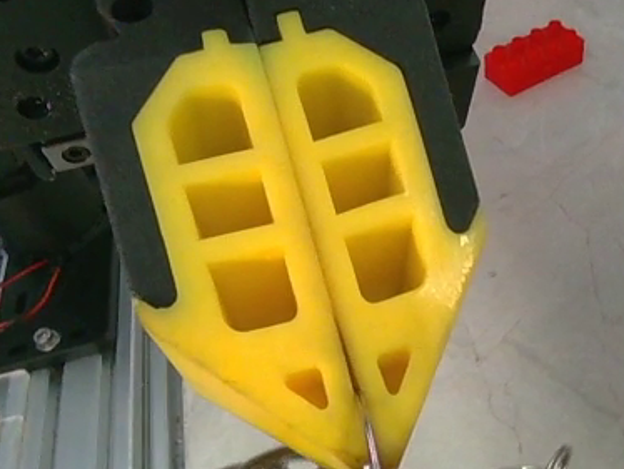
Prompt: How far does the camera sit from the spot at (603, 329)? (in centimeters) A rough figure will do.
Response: 31

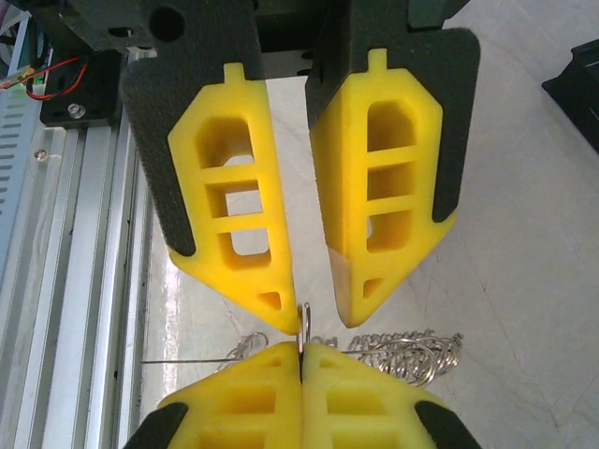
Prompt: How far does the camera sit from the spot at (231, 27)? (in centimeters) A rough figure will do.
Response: 6

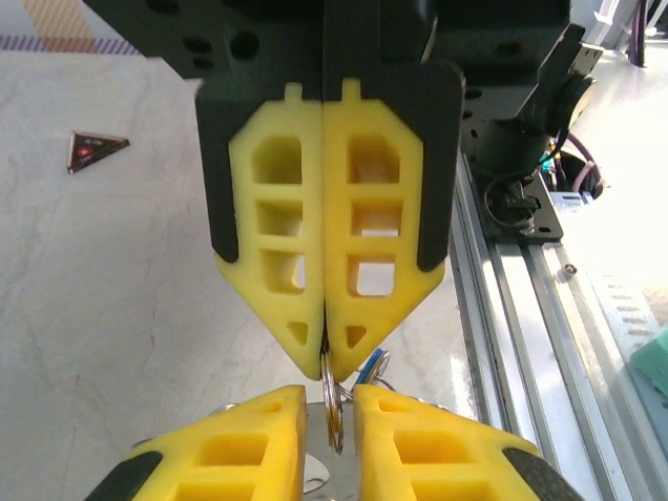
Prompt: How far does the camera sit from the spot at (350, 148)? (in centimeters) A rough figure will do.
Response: 8

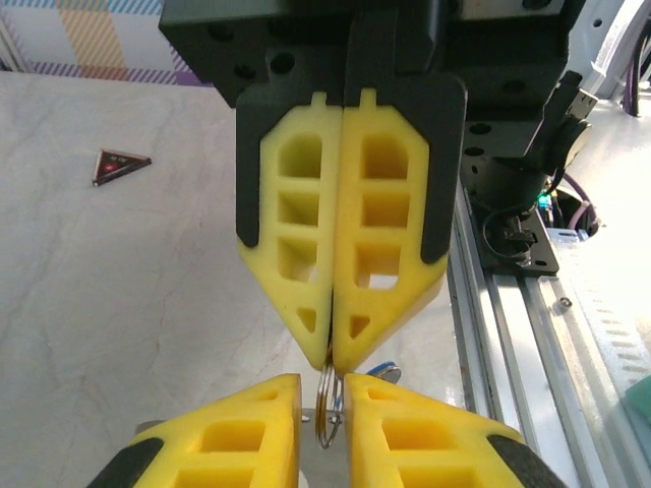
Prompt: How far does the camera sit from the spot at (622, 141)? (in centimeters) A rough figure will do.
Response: 55

